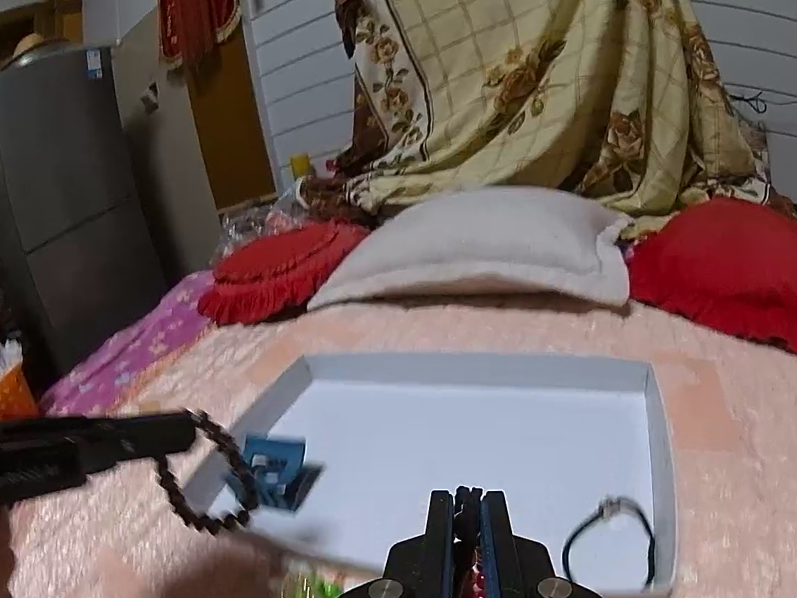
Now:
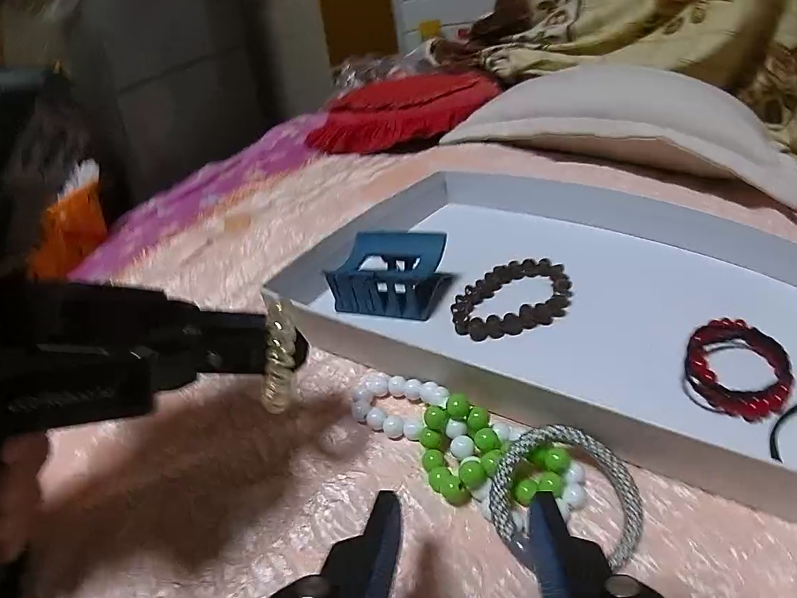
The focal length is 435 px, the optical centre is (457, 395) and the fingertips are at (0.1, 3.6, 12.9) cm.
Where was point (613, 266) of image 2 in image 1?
[444, 424]
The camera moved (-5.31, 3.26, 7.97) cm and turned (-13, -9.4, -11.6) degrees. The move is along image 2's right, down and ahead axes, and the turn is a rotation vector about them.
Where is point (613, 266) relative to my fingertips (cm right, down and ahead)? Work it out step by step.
In image 1: (444, 424)
Lens distortion: too large to triangulate
Depth ≈ 26.2 cm
Right of the camera ≈ 10.2 cm
Down from the camera ≈ -8.4 cm
From the fingertips = (right, down, depth) − fingertips = (10.2, -8.4, 26.2) − (0.1, 3.6, 12.9) = (10.1, -12.0, 13.3) cm
Between the fingers? no
